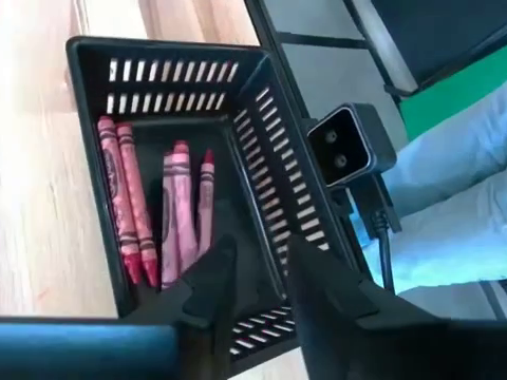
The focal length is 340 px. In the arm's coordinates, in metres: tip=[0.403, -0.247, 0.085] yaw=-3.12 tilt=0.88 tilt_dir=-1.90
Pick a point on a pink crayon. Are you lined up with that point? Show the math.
Pink crayon: pixel (124, 130)
Going straight down, the gripper lands at: (189, 297)
Gap right in the image ≈ -0.047 m
Gap up in the image ≈ 0.085 m
Image right, in the arm's axes = (cos(yaw), sin(yaw)) = (cos(-3.12), sin(-3.12)) = (-1.000, -0.022)
Image up, in the arm's axes = (-sin(yaw), cos(yaw)) = (0.022, -1.000)
Move = gap right × image right + gap up × image up = -0.047 × (-1.000, -0.022) + 0.085 × (0.022, -1.000) = (0.049, -0.084) m
Target = tip + move = (0.403, -0.247) + (0.049, -0.084) = (0.452, -0.331) m
Length of the move = √(0.049² + (-0.084)²) = 0.097 m
Lined up (within 0.02 m)? 0.097 ≥ 0.02, so no
